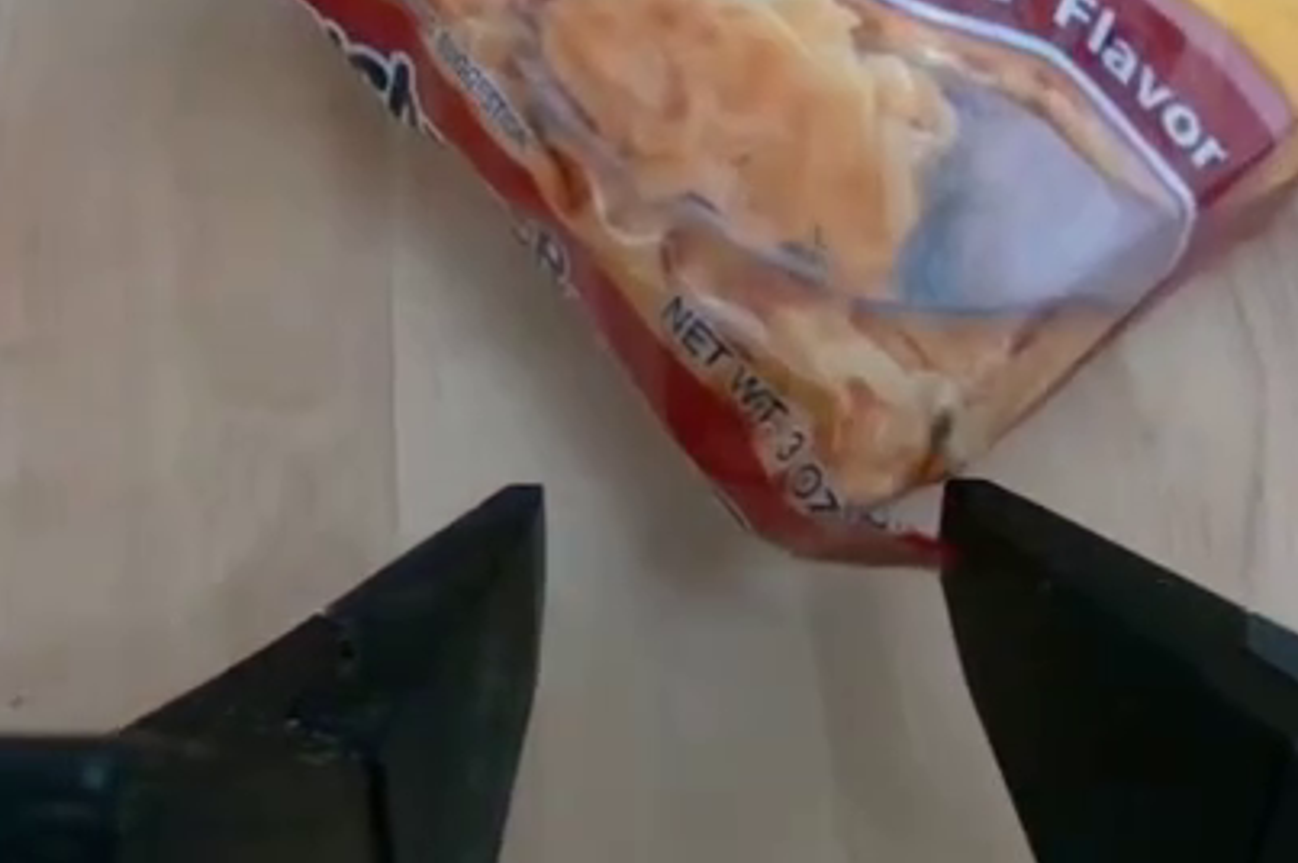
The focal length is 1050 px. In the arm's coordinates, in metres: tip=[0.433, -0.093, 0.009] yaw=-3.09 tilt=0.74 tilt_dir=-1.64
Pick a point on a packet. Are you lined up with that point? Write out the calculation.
Packet: at (880, 59)
Going straight down, the gripper lands at: (741, 521)
Offset right in the picture ~ 0.010 m
Offset up in the picture ~ 0.039 m
Picture right, in the arm's axes = (cos(yaw), sin(yaw)) = (cos(-3.09), sin(-3.09)) = (-0.999, -0.052)
Picture up, in the arm's axes = (-sin(yaw), cos(yaw)) = (0.052, -0.999)
Move = offset right * picture right + offset up * picture up = 0.010 * (-0.999, -0.052) + 0.039 * (0.052, -0.999) = (-0.008, -0.039) m
New position = tip + move = (0.433, -0.093) + (-0.008, -0.039) = (0.425, -0.132) m
Distance to move = sqrt((-0.008)**2 + (-0.039)**2) = 0.040 m
Lined up (within 0.02 m)? 0.040 >= 0.02, so no
